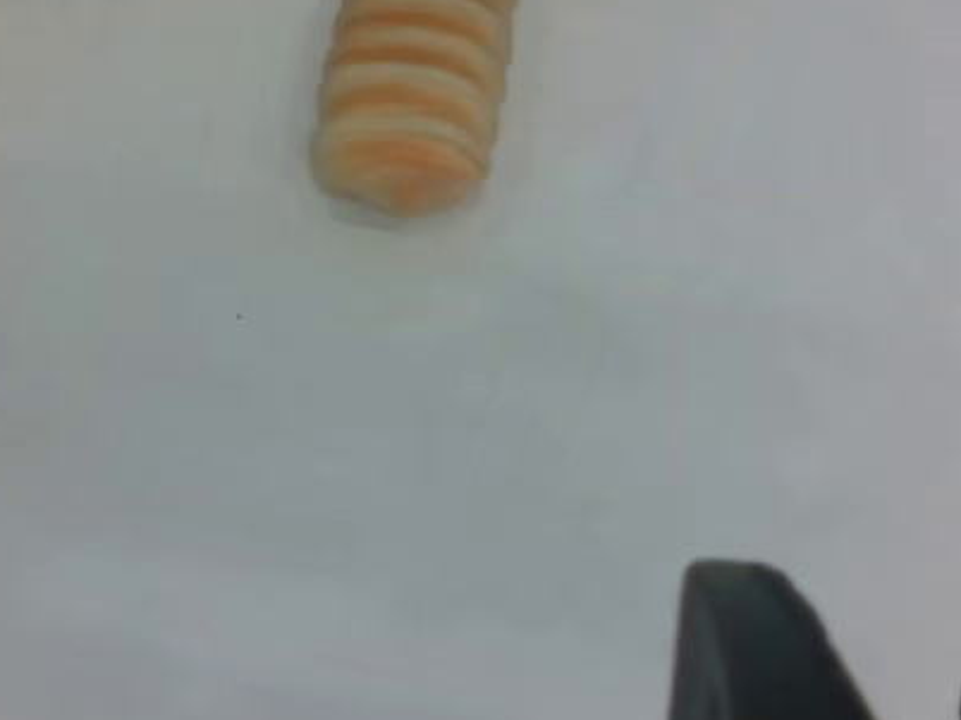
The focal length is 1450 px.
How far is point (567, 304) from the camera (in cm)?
50.0
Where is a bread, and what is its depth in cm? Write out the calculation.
Location: (421, 44)
Edge pixels: (332, 29), (510, 63)
Apparent size = √((510 - 332)² + (63 - 29)²) = 181 px
True size ≈ 6.5 cm
Distance from the camera = focal length × true size / apparent size = 1450 × 6.5 / 181 = 52.1 cm
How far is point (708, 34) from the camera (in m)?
0.562
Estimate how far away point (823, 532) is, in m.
0.460
